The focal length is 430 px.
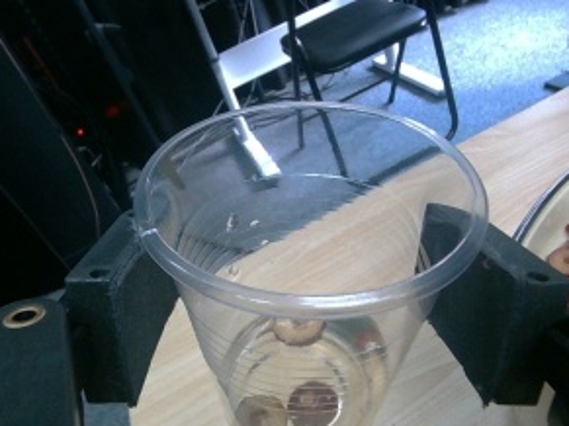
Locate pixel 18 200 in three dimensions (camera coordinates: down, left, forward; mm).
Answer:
(-38, 778, 1190)

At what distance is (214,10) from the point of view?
1.755 m

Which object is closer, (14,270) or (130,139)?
(14,270)

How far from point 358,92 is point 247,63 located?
19.13 inches

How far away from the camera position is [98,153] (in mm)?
1609

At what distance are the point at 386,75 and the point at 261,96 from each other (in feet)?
1.955

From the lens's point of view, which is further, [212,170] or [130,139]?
[130,139]

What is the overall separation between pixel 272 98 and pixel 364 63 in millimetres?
470

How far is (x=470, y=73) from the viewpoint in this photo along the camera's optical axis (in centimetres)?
175.1

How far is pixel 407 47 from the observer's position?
2.064m

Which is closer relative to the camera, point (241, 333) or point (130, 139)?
point (241, 333)

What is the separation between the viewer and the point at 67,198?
4.045 ft

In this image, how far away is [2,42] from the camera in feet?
3.161

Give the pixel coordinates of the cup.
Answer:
(313,278)

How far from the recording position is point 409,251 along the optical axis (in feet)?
0.374

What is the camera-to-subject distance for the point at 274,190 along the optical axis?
5.55 inches

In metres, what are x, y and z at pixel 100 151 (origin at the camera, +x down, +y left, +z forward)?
(-0.241, 0.718, 1.616)

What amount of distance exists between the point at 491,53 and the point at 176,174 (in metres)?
2.040
